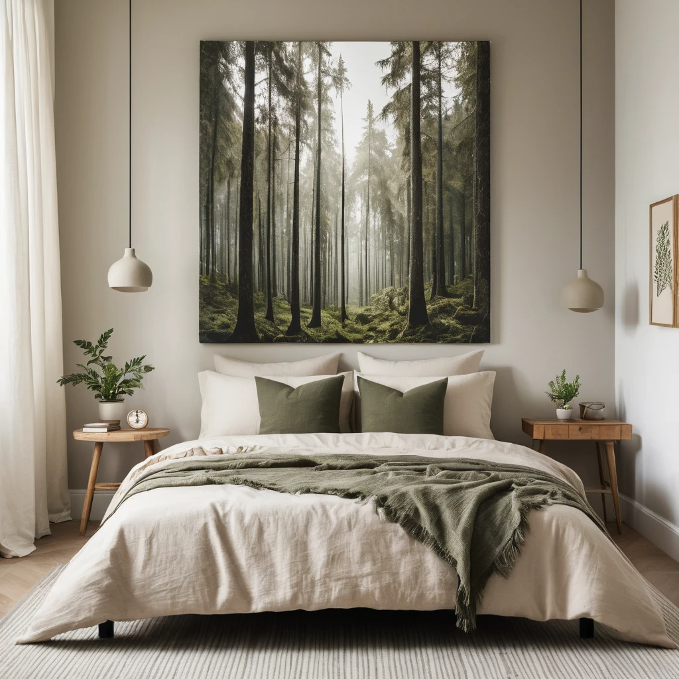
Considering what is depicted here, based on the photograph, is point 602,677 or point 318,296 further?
point 318,296

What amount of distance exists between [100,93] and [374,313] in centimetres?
235

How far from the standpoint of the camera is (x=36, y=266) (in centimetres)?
409

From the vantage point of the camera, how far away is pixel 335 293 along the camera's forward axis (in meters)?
4.51

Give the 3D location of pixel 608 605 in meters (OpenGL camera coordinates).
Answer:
(0.97, -0.96, -2.41)

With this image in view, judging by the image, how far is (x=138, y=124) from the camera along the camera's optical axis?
4477 mm

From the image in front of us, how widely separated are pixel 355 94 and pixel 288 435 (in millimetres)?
2343

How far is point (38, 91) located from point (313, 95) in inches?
67.9

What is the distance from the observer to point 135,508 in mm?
2598

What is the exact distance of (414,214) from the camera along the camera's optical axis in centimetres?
450

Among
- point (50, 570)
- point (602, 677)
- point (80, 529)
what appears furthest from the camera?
point (80, 529)

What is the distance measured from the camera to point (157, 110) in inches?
176

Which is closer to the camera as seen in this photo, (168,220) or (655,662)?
(655,662)

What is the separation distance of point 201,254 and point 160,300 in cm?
41

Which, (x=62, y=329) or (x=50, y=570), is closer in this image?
(x=50, y=570)

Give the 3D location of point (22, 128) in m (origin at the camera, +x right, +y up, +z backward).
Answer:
(-1.86, 1.23, -3.90)

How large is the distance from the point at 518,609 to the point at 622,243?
2825 mm

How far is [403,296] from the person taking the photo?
14.8 ft

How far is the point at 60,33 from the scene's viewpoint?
4.44 m

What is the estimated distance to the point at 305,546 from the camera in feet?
8.18

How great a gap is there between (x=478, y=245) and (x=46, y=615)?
3.32 metres

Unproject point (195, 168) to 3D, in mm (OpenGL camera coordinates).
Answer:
(-972, 1155, -4492)

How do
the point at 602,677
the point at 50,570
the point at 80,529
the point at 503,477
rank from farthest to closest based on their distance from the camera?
the point at 80,529 → the point at 50,570 → the point at 503,477 → the point at 602,677
